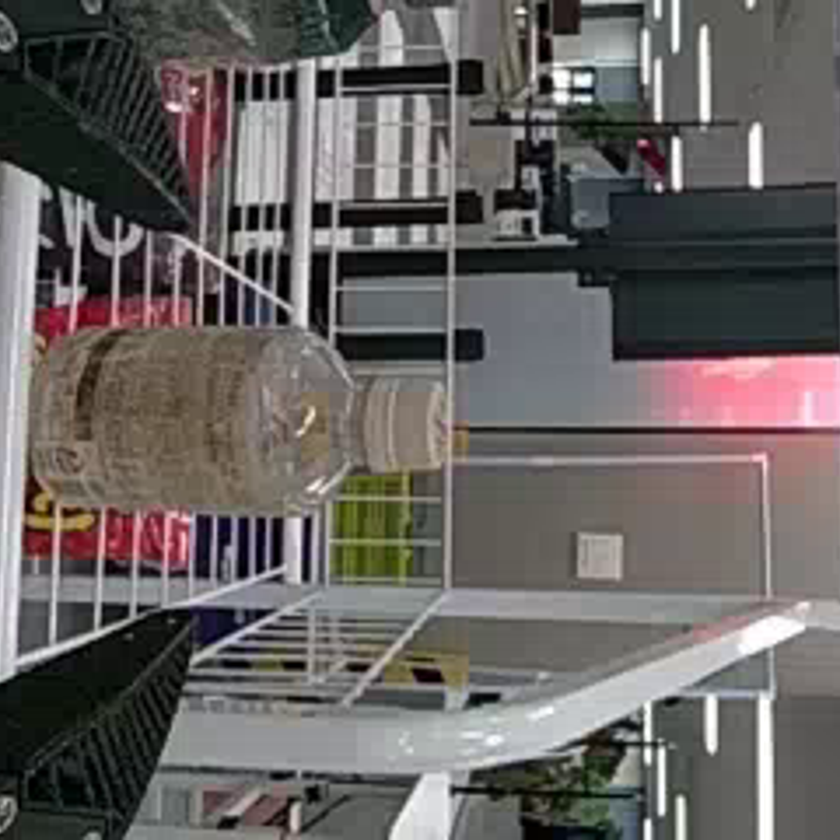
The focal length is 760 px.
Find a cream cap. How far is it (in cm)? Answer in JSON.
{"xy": [407, 425], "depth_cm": 23.7}
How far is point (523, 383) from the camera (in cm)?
218.6
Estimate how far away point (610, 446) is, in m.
2.137
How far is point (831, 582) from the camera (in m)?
1.988
